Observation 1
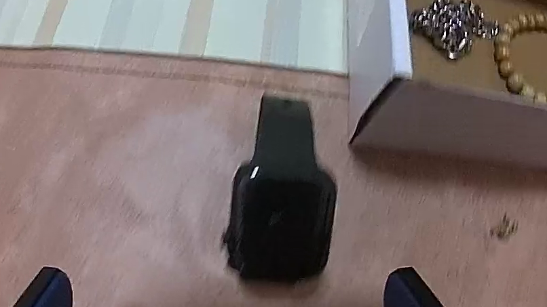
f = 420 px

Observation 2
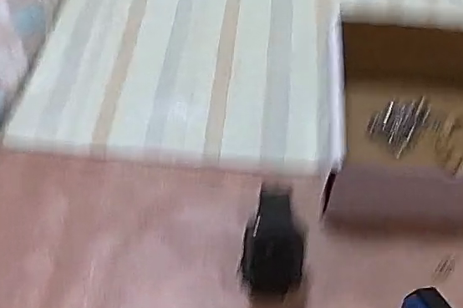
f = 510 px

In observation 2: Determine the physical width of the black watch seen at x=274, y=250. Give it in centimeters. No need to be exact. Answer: 3 centimetres
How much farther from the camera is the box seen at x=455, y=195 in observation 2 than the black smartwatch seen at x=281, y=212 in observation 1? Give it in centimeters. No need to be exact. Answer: 15 centimetres
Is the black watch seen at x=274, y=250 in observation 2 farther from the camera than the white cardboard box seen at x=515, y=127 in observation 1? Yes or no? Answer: Yes
